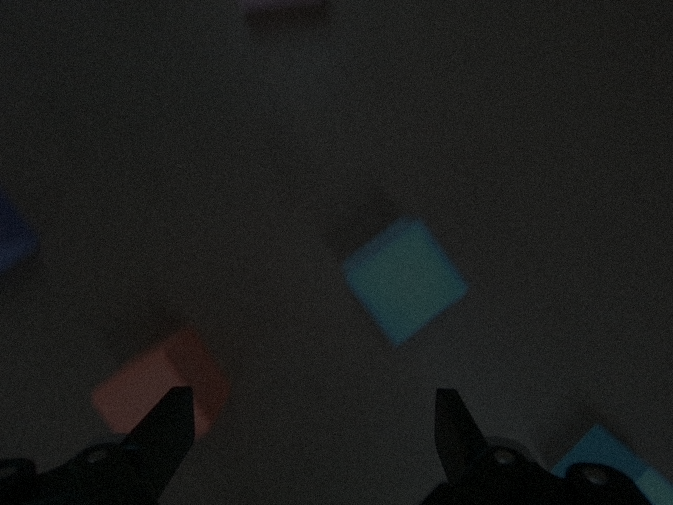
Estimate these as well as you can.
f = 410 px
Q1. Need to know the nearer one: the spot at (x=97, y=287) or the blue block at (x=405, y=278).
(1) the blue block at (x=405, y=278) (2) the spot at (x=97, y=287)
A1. (1)

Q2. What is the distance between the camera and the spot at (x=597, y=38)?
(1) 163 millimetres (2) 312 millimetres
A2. (2)

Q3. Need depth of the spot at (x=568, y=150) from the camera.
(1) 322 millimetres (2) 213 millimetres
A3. (1)

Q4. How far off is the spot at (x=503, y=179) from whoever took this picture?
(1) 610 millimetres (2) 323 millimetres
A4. (2)

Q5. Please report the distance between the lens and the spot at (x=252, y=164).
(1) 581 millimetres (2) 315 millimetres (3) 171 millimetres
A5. (2)

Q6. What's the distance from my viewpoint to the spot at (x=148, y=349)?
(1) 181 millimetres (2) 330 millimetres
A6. (2)

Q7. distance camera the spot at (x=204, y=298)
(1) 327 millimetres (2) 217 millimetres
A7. (1)

